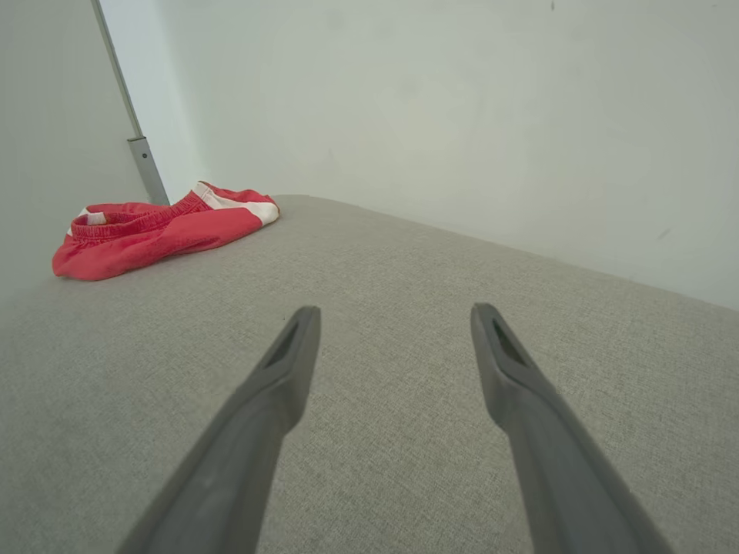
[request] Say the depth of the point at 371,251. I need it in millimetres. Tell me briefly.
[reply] Roughly 407 mm.
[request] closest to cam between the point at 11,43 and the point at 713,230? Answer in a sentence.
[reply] That's the point at 713,230.
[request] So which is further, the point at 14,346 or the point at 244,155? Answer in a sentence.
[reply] The point at 244,155 lies farther out.
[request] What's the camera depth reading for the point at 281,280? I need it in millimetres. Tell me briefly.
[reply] Looks like 366 mm.
